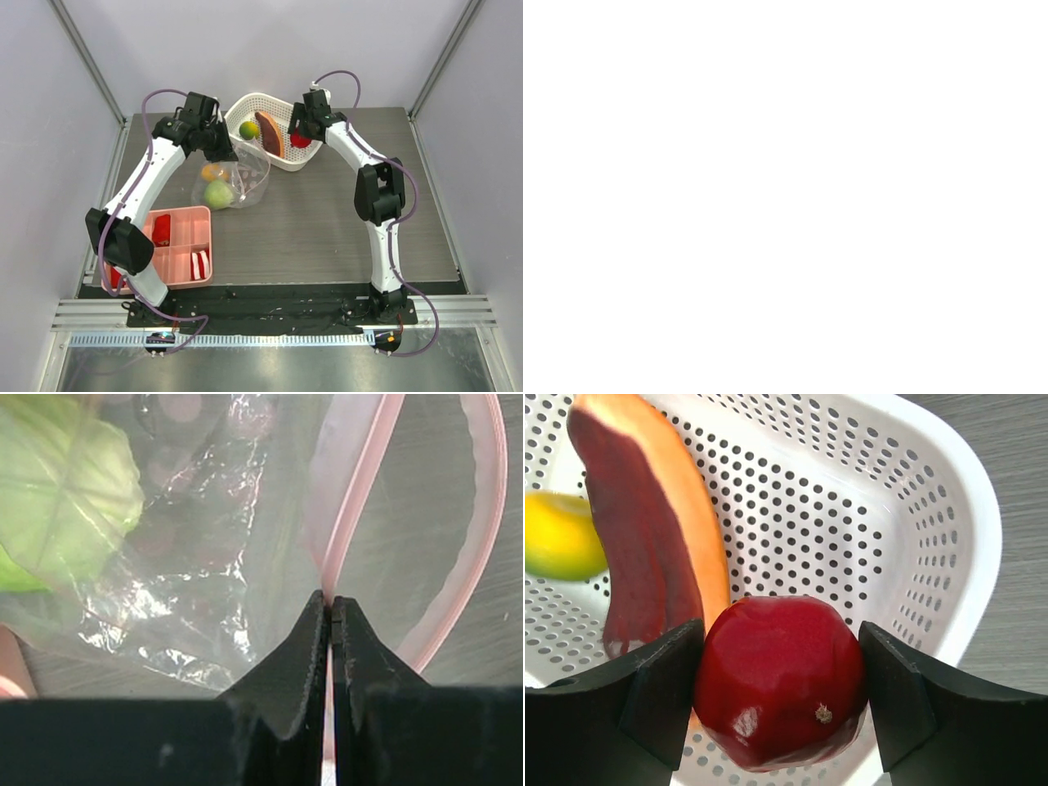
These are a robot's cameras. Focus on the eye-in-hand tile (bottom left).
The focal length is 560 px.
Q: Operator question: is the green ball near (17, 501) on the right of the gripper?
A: No
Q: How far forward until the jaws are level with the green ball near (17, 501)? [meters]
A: Approximately 0.089 m.
